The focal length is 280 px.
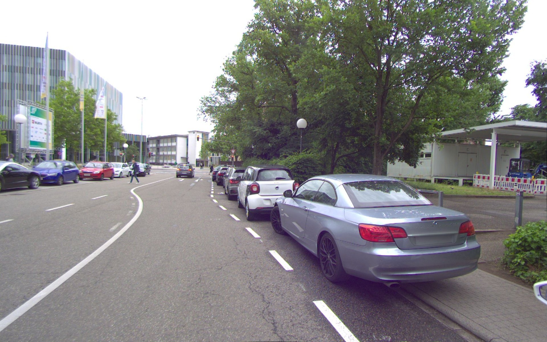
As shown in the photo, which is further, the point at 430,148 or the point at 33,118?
the point at 430,148

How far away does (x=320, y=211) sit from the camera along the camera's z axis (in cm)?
422

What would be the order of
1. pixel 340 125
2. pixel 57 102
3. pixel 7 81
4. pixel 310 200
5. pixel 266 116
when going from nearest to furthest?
pixel 310 200, pixel 340 125, pixel 266 116, pixel 57 102, pixel 7 81

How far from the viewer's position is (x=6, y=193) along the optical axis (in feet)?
37.1

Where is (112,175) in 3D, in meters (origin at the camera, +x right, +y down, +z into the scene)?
(-14.50, 0.18, 25.03)

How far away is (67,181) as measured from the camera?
57.1 feet

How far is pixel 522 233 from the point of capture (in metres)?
4.19

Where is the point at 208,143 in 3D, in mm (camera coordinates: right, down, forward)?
(-18530, -7708, 77089)

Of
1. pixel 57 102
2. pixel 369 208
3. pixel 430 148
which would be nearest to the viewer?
pixel 369 208

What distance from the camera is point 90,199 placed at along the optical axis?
10124mm

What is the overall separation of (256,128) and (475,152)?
22.1 metres

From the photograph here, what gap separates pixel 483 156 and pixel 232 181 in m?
26.8

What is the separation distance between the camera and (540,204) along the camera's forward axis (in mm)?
12434

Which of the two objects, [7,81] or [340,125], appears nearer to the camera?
[340,125]

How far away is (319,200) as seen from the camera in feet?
14.2

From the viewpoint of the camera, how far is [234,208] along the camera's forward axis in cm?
949

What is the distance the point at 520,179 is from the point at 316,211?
2247cm

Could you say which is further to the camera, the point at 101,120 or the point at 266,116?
the point at 101,120

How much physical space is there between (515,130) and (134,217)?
85.6ft

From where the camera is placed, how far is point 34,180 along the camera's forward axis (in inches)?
563

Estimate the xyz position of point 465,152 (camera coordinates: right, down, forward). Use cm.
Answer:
(1813, -188, 2678)

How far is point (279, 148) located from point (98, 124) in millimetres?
32988

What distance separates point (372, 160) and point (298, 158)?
4.05 meters
